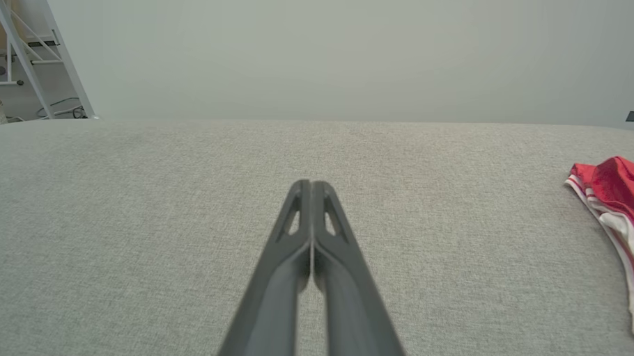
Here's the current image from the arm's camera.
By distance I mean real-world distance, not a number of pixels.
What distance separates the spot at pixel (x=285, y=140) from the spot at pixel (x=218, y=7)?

37.5 cm

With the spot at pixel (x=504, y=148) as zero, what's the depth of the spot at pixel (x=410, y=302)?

-15.9 cm

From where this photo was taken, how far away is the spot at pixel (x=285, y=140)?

42.0 cm

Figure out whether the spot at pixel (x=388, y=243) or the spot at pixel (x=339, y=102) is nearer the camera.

the spot at pixel (x=388, y=243)

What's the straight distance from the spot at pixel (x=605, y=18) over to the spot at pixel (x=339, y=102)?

45.2 cm

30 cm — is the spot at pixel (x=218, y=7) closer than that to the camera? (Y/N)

N

